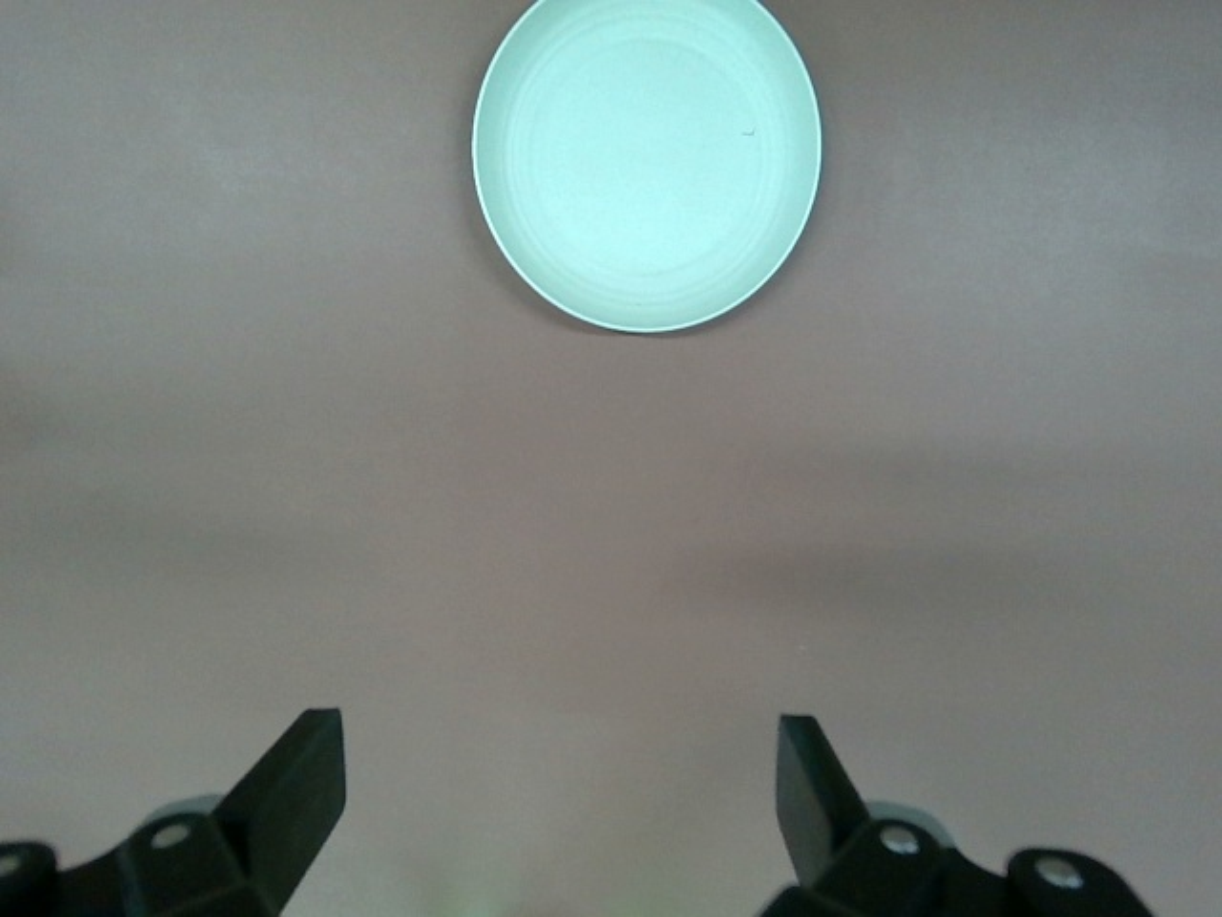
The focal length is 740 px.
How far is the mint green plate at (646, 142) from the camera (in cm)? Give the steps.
Real size: about 22.7 cm
Opposite edges: (474, 166), (820, 166)
Size in the image = 820 - 474 = 346 px
Distance = focal length * real size / size in the image = 740 * 22.7 / 346 = 48.5 cm
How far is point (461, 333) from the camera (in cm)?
52.6
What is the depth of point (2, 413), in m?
0.534
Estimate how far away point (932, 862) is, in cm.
10.0
